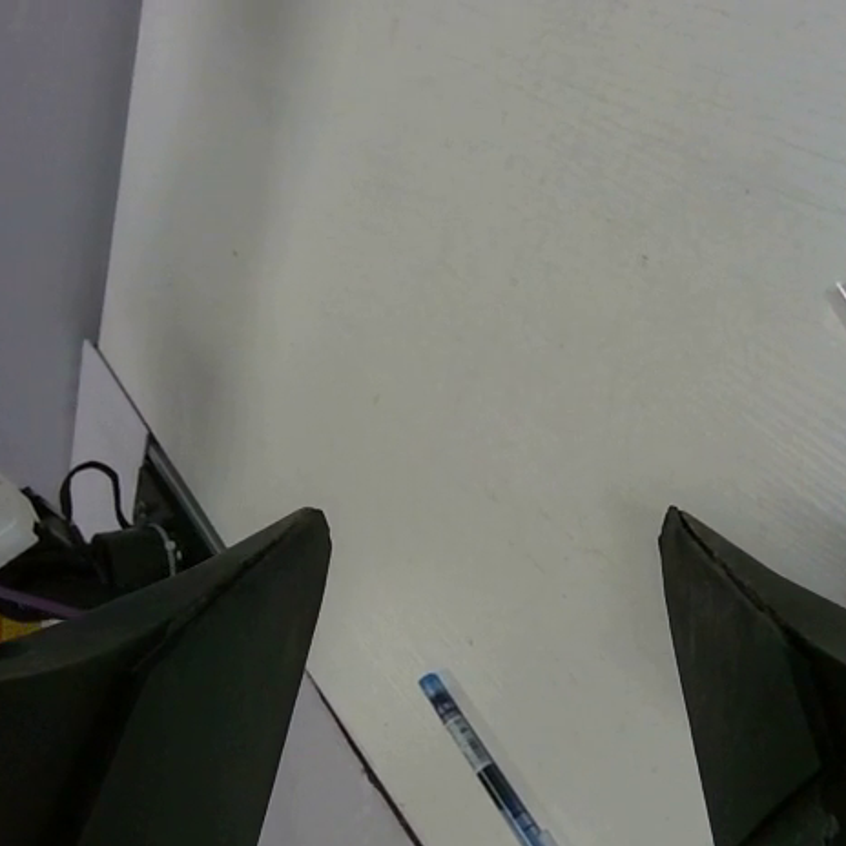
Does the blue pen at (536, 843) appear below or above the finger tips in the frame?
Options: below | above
below

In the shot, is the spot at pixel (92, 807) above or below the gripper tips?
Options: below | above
below

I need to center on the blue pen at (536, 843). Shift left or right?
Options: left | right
right

